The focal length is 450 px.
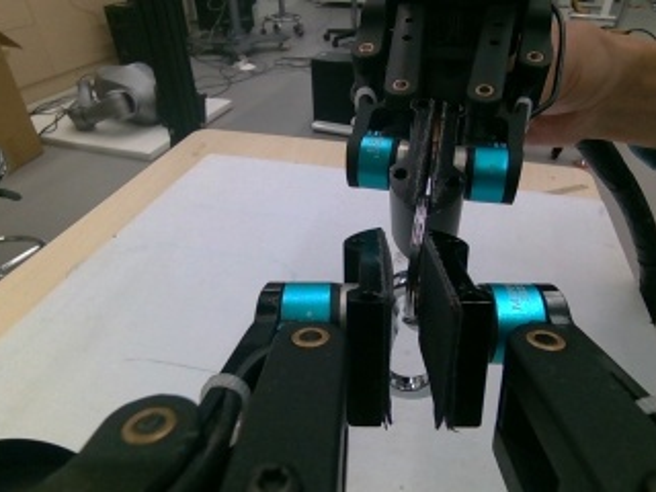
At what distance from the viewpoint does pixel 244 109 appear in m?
2.513

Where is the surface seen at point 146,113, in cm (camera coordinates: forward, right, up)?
(218.5, -86.2, 63.2)

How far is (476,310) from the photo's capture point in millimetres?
78

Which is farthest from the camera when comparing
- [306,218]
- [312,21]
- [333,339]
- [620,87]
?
[312,21]

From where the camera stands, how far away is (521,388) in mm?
64

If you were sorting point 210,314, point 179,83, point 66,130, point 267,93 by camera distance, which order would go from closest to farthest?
1. point 210,314
2. point 179,83
3. point 66,130
4. point 267,93

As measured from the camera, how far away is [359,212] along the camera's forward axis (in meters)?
0.489

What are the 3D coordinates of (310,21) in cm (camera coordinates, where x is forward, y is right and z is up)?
(423.5, -15.8, 213.4)

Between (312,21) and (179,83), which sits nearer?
(179,83)

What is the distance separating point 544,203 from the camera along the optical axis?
49.6 centimetres

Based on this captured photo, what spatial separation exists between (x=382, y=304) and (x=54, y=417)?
1.027ft

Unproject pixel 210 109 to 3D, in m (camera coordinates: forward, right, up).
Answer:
(2.421, -0.624, 0.728)

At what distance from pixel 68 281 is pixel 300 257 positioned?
20.7 centimetres

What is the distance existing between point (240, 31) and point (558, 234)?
143.99 inches

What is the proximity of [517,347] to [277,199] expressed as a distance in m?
0.460

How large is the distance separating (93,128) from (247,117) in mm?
740

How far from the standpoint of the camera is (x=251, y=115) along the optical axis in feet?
8.009

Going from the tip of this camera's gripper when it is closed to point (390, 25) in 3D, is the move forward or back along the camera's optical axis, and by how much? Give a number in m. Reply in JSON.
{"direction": "forward", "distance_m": 0.042}

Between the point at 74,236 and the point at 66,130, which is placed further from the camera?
the point at 66,130

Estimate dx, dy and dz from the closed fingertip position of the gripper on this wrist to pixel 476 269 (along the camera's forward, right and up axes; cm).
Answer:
(29.4, 12.1, -1.5)

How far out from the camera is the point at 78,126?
222.5cm

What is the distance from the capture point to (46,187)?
188.6 cm

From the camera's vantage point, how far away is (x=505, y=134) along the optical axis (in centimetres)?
13.2

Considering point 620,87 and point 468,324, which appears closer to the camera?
point 468,324

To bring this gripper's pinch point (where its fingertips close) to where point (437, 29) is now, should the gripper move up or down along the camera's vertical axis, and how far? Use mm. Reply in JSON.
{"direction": "up", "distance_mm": 85}

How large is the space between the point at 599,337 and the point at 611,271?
94 mm

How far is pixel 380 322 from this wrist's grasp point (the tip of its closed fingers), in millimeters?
35
